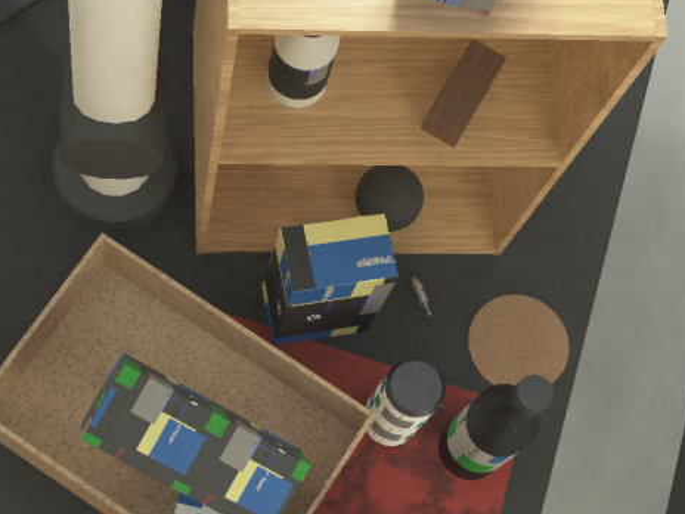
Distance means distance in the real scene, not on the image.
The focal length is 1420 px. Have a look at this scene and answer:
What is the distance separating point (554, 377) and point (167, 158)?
0.430m

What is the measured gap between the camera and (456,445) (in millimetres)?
1288

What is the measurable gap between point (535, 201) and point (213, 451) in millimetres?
365

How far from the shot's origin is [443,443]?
1.334 meters

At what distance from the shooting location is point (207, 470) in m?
1.196

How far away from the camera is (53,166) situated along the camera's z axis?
1356 millimetres

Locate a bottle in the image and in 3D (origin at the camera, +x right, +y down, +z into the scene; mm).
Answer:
[495, 427], at (128, 143, 1201)

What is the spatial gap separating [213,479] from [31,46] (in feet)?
1.659

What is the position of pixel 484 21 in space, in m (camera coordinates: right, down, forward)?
(0.097, -0.160, 0.977)

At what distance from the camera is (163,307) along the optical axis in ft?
4.452

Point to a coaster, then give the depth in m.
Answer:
[517,340], 1.397 m

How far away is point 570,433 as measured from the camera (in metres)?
2.034

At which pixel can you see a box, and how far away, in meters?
[194, 445], 1.192 meters

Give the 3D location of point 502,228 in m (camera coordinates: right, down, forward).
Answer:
(0.155, -0.028, 1.390)

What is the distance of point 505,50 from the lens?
1233mm

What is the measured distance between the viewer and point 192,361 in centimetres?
134.5

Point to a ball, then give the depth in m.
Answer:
(390,195), 1.353 m
